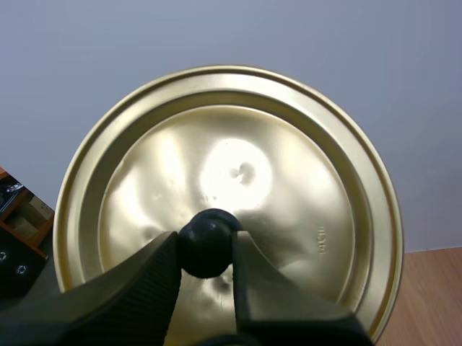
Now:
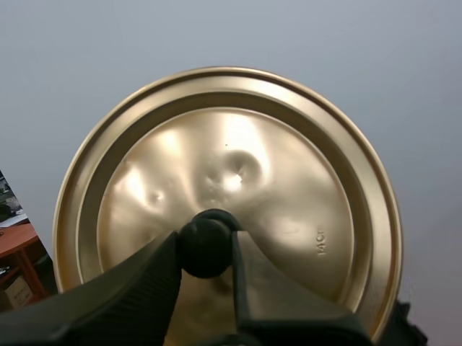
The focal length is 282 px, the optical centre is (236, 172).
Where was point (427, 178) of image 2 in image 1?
out of view
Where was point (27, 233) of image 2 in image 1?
hidden
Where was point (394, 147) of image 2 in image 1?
out of view
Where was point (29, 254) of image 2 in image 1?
hidden
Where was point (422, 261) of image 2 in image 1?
out of view
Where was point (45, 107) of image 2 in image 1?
out of view
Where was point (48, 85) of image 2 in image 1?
out of view
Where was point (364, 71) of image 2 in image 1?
out of view
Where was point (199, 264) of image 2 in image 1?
moved
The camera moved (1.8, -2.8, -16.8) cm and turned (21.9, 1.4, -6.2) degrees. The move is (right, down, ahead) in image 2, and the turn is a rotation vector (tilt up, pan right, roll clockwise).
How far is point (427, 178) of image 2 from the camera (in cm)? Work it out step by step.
Match in image 1: out of view, so can't triangulate
Depth ≈ 46.3 cm
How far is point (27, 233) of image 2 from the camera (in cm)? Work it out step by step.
Match in image 1: hidden, so can't triangulate
Depth ≈ 181.6 cm
